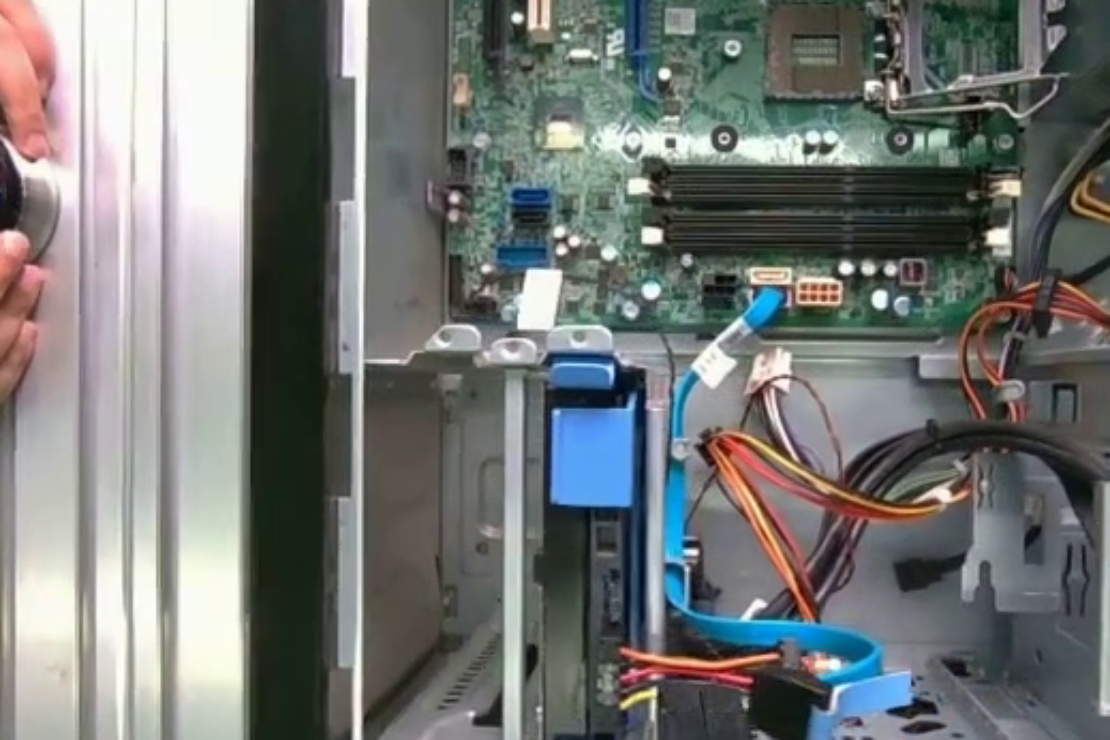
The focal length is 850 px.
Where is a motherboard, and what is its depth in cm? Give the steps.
Pixel: (723, 73)
Edge pixels: (450, 96), (1002, 100)
Span in the image = sqrt((1002 - 450)^2 + (100 - 96)^2) = 552 px
True span ≈ 23.5 cm
Distance = focal length * true span / span in the image = 850 * 23.5 / 552 = 36.2 cm
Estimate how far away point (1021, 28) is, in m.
0.35
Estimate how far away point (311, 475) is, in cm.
21.5
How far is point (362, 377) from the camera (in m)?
0.22
